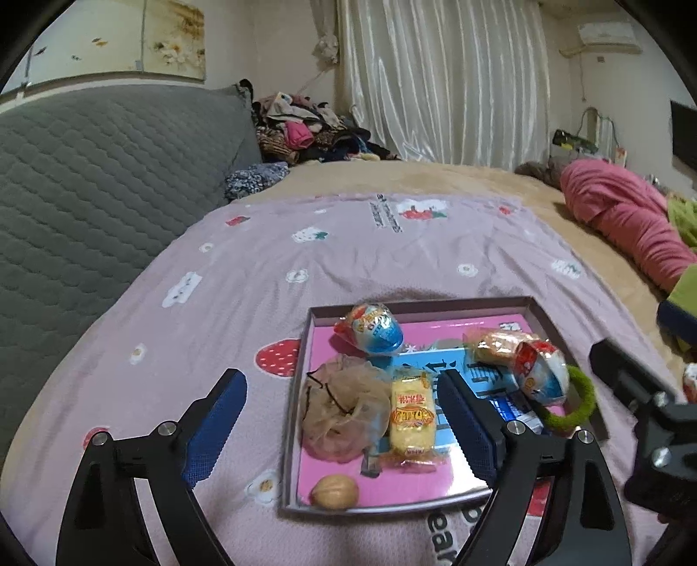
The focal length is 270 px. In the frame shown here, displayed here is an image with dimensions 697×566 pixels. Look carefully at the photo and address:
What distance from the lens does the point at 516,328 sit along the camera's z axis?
300 mm

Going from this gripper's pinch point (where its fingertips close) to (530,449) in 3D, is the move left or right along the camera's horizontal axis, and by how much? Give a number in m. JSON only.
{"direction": "right", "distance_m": 0.056}

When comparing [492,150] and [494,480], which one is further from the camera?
[492,150]

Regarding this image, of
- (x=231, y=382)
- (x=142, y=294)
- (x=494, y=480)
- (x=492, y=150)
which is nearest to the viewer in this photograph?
(x=494, y=480)

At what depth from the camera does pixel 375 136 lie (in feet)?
6.582

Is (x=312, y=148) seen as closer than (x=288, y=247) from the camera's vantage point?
No

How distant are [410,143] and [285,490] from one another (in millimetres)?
2448

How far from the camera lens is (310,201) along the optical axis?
72.6 centimetres

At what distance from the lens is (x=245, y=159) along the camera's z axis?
1168 millimetres

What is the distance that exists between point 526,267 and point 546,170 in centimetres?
129.5

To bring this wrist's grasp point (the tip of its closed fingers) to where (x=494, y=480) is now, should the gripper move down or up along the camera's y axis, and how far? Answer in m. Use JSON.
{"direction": "down", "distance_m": 0.017}

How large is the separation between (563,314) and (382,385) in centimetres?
31.1

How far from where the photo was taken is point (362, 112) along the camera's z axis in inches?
75.32

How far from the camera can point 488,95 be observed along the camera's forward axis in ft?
5.657

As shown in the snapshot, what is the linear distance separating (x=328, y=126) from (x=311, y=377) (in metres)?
1.759

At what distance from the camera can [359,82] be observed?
176.3 cm

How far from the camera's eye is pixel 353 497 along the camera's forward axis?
0.516 ft

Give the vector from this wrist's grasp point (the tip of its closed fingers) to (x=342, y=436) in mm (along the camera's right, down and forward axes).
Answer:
(-2, 76, 68)

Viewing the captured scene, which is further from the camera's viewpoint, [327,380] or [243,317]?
[243,317]

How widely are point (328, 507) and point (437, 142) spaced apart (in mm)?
2562

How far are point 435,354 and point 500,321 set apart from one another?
11.2 cm

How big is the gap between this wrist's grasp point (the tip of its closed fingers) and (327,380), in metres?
0.100

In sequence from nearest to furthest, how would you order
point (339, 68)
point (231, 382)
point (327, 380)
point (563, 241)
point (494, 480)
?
point (494, 480) → point (231, 382) → point (327, 380) → point (563, 241) → point (339, 68)

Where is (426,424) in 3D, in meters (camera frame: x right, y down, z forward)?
(0.068, 0.104, 0.198)

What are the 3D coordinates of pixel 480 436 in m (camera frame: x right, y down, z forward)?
(0.043, 0.044, 0.070)

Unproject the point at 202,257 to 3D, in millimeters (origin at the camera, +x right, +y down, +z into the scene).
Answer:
(-287, -82, 489)

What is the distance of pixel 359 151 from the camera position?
163.4 cm
